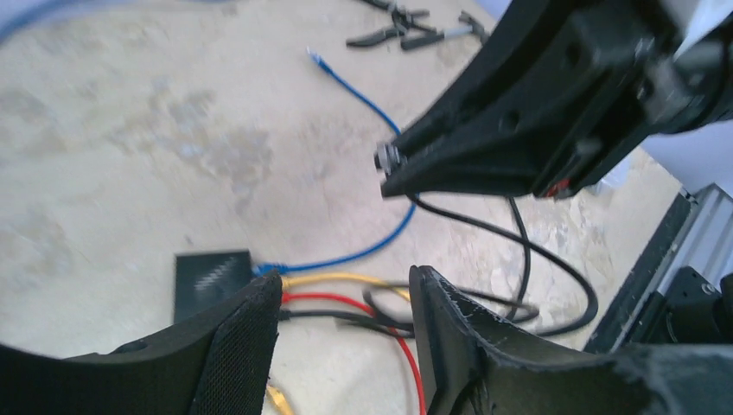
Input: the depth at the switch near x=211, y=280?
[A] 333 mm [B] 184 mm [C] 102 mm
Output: [A] 333 mm
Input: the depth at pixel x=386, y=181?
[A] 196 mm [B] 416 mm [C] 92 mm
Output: [A] 196 mm
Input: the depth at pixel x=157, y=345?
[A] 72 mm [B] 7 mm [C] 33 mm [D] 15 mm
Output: [A] 72 mm
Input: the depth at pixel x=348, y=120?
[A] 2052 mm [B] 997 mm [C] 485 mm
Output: [C] 485 mm
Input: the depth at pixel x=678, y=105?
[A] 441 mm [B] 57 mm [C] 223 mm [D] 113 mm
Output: [D] 113 mm
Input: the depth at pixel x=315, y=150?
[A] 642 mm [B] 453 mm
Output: [B] 453 mm
